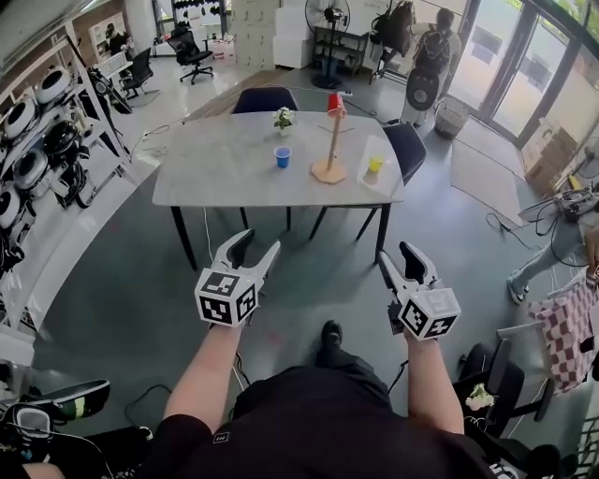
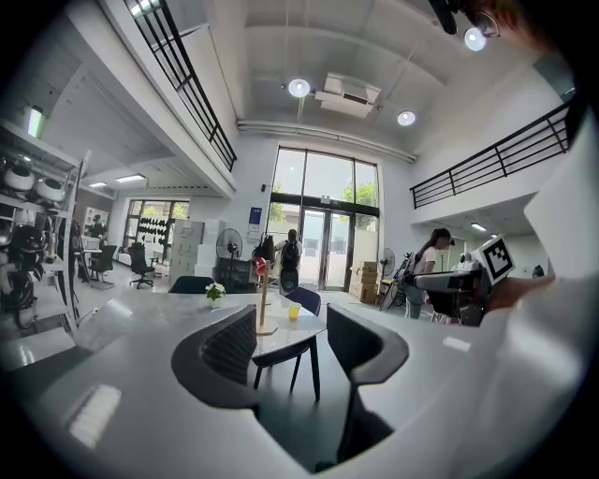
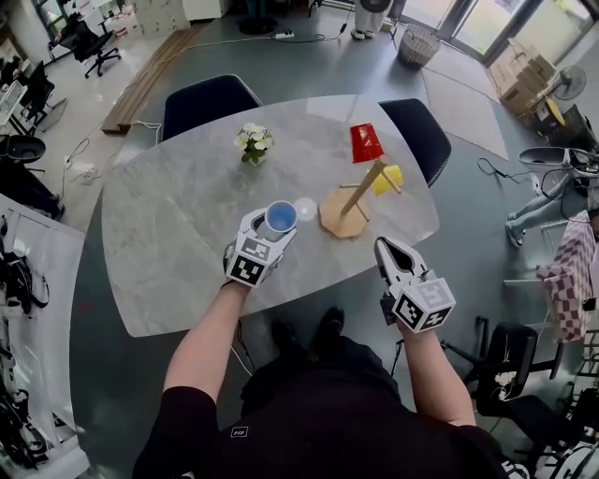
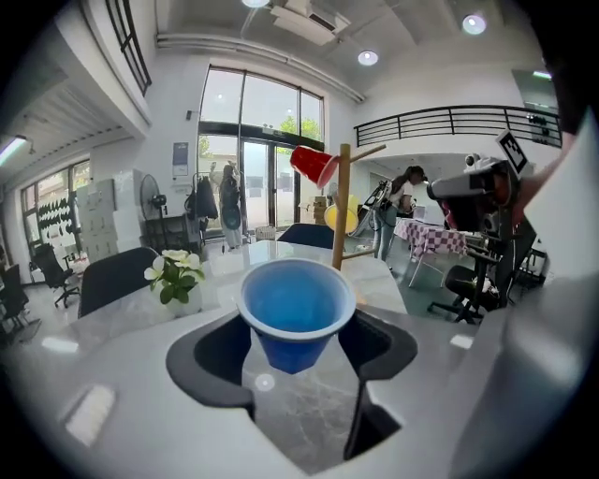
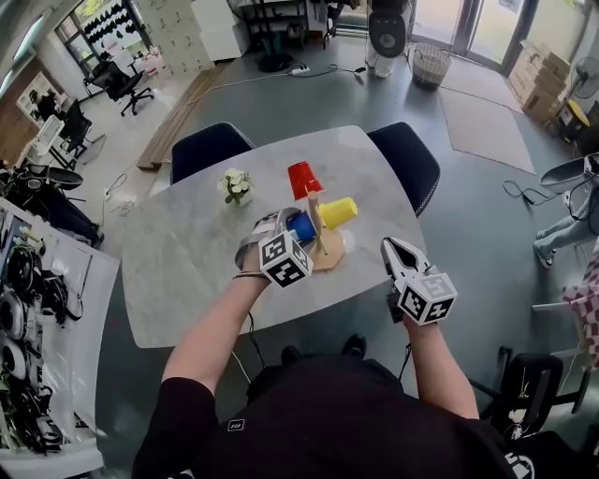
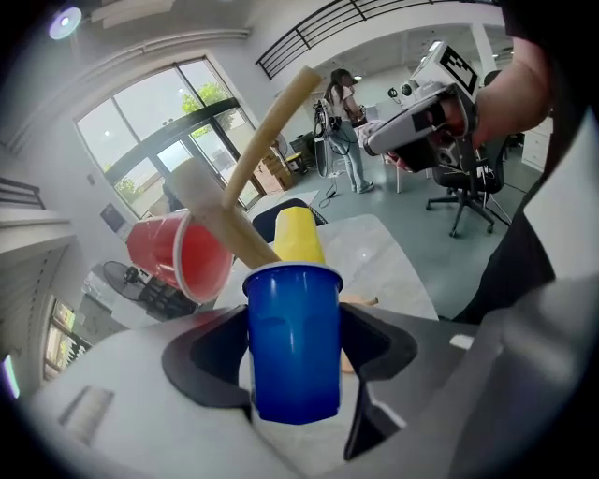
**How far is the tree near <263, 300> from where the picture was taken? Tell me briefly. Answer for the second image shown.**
It's roughly 0.63m from the lens.

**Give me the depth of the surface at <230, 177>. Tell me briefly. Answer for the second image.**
I'd say 3.11m.

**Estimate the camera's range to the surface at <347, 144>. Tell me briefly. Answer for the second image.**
Looks like 4.11m.

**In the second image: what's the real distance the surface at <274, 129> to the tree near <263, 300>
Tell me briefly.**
4.64m or so.

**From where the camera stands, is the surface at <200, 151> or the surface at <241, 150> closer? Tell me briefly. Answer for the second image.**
The surface at <200, 151>, it seems.

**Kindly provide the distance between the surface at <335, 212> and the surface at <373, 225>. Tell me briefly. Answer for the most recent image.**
Best guess: 1.42m.

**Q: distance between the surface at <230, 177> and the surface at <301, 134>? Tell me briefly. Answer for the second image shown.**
My estimate is 2.61m.

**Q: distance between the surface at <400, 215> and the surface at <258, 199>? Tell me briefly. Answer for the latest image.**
About 3.38m, straight-line.

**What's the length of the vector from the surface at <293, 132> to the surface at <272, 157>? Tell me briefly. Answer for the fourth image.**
About 1.00m, straight-line.

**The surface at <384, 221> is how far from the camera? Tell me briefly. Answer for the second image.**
The surface at <384, 221> sits about 3.94m away.

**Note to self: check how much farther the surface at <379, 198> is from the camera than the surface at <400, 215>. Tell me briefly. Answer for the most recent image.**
Approximately 0.31m.

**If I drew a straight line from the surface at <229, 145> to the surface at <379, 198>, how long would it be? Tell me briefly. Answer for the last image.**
3.43m

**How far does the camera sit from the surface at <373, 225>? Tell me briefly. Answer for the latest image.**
Approximately 0.38m.

